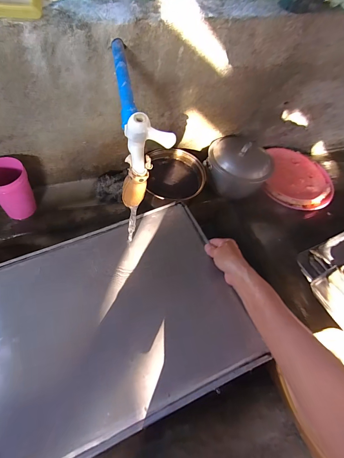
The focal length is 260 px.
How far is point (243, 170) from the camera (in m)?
0.654
